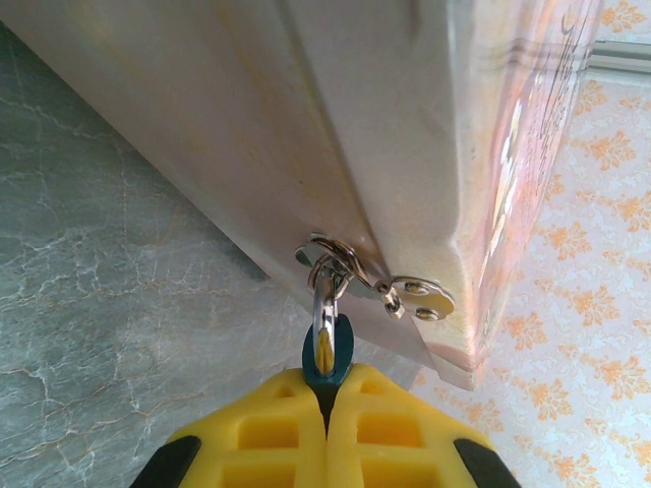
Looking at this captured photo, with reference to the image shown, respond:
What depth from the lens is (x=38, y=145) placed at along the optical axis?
10.4 cm

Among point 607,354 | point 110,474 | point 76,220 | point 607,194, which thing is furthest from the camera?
point 607,194

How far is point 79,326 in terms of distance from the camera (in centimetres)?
13.3

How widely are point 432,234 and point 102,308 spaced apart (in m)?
0.119

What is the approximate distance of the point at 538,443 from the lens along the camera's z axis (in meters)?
0.544

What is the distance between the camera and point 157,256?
14.7 cm

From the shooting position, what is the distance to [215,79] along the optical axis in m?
0.064

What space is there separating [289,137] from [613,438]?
63.8cm

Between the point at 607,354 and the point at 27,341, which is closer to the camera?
the point at 27,341

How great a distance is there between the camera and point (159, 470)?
0.181 feet

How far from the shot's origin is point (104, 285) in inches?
5.30

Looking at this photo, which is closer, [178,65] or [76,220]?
[178,65]

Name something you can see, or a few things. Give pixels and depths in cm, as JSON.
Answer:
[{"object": "padlock", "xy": [328, 355], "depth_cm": 8.2}, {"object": "hasp", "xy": [422, 296], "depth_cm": 9.1}]

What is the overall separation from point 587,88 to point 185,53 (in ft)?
2.335

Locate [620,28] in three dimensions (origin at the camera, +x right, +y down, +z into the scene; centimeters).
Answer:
(40.8, -29.3, 53.9)

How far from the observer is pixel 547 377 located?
553 mm

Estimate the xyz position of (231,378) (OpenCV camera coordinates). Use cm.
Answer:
(-4.7, 7.1, 21.3)

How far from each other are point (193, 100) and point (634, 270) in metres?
0.637
